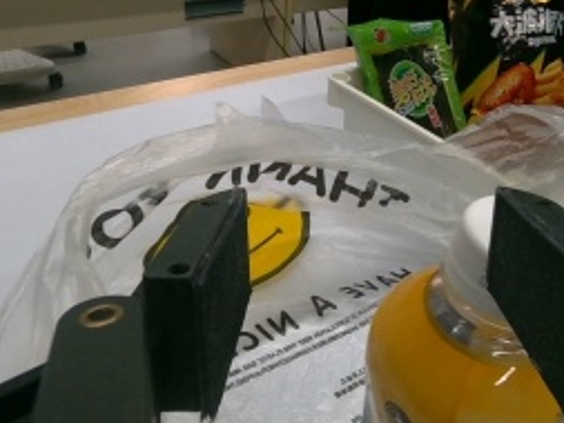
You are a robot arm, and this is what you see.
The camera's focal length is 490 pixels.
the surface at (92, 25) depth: 1.415 metres
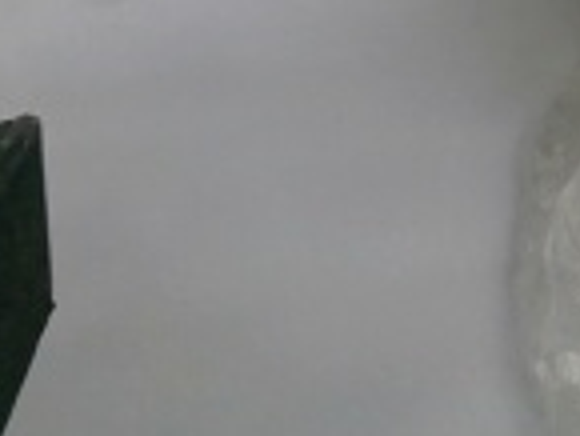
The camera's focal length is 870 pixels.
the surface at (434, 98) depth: 0.222 metres
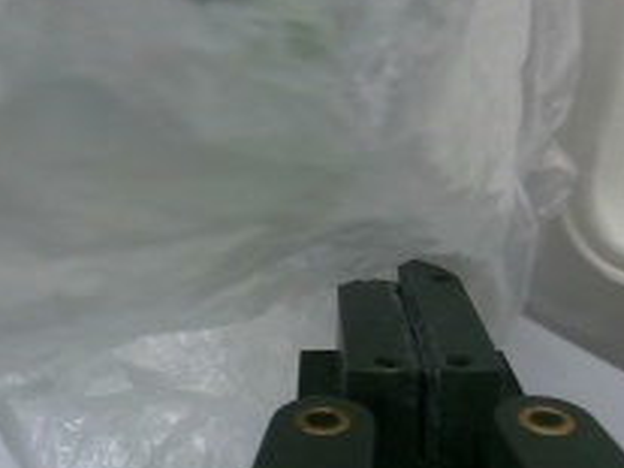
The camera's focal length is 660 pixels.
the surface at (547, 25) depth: 0.120 metres
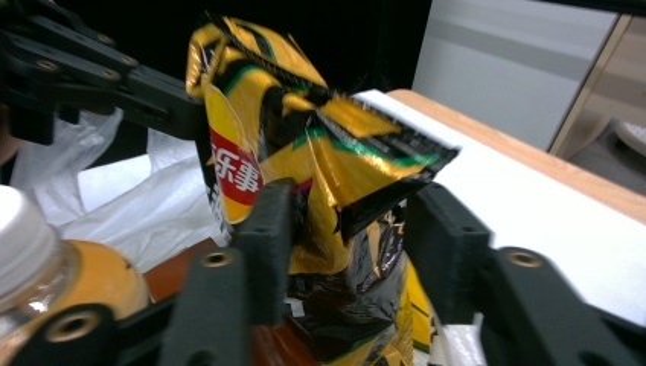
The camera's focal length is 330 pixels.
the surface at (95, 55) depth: 0.166 metres
